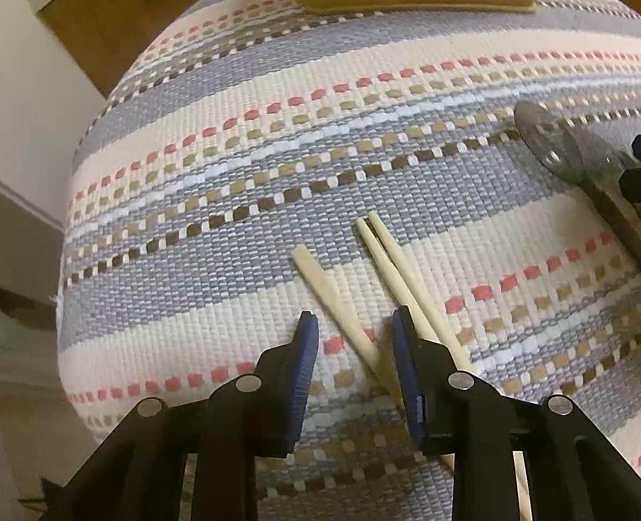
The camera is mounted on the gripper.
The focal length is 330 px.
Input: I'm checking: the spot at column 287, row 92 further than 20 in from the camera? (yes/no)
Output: No.
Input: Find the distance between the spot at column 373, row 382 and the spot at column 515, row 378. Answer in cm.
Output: Around 6.6 cm.
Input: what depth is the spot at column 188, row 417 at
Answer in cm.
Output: Around 6.9 cm.
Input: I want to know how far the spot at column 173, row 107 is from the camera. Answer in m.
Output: Around 0.199 m.
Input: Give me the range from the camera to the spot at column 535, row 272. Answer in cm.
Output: Around 13.6 cm.
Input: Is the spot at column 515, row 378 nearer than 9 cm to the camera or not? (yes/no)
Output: No.
